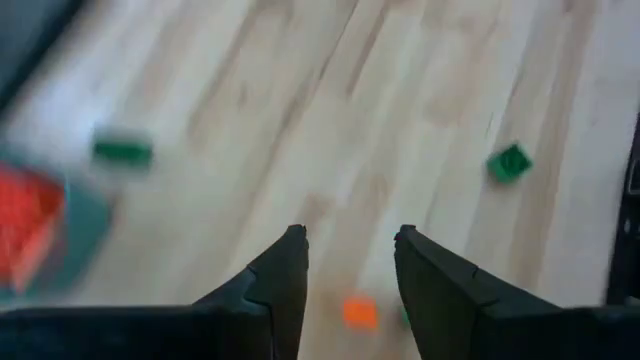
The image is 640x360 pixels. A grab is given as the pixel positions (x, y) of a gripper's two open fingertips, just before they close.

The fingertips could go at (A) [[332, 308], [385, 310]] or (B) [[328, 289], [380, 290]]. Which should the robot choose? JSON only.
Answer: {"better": "A", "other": "slips"}

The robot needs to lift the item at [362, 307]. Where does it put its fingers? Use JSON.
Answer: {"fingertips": [[329, 305], [389, 315]]}

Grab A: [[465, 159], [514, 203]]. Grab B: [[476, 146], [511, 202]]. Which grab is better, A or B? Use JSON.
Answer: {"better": "B", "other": "slips"}

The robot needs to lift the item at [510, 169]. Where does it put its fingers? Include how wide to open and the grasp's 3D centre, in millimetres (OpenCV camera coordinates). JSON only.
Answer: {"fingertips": [[482, 141], [522, 198]], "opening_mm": 74, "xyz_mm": [199, -15, 357]}

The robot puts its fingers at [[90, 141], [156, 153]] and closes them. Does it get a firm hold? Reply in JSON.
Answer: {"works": true}

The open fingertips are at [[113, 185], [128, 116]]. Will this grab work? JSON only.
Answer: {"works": false, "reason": "slips"}

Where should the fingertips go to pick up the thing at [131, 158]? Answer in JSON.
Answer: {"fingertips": [[88, 150], [154, 153]]}

